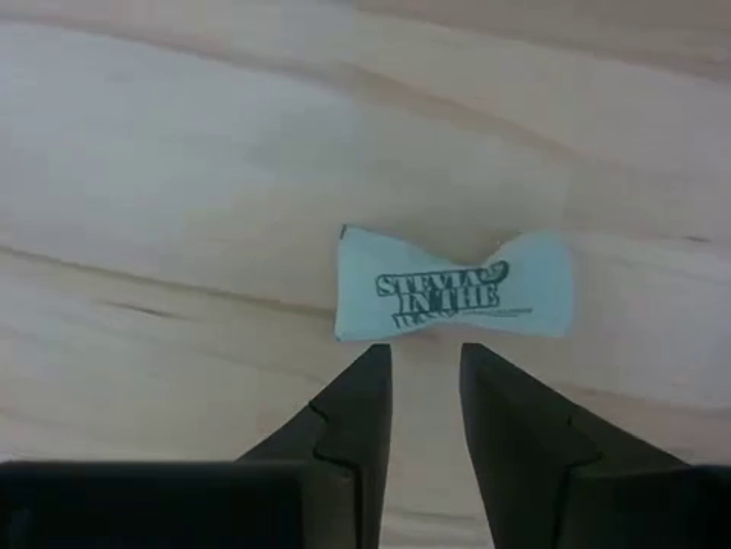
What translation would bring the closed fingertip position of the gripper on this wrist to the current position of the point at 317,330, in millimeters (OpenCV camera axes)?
(-27, -3, 31)

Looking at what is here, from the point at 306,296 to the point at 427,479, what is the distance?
66 mm

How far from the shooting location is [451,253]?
0.134 metres

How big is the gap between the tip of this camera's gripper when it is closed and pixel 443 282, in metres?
0.028

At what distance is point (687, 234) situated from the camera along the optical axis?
0.426 feet

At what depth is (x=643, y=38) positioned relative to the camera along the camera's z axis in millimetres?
121

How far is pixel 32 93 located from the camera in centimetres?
13.0

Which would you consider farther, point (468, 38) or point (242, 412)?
point (242, 412)

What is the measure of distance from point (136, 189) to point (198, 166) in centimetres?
1.8

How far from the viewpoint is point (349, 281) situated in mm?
132

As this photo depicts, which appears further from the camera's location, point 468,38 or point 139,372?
point 139,372

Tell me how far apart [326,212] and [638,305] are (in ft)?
0.294

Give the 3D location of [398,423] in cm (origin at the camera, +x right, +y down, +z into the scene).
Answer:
(1.0, 4.4, 14.5)

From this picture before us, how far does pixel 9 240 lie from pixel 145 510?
13.4 centimetres

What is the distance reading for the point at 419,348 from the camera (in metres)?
0.139

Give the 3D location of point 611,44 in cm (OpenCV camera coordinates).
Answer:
(6.2, -5.8, 12.2)

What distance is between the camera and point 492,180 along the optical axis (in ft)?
0.424

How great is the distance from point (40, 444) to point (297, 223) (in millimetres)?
104

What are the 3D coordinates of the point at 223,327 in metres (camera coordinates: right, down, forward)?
(-0.040, 0.015, 0.140)

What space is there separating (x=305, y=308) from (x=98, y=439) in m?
0.076

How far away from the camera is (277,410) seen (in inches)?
5.73

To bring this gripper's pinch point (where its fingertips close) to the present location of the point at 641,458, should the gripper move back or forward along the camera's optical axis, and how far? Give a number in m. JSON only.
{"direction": "back", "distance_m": 0.050}

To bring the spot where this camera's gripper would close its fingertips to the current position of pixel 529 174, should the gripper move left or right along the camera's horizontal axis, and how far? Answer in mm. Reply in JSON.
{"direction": "right", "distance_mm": 29}

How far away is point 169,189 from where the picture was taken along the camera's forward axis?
13.3cm
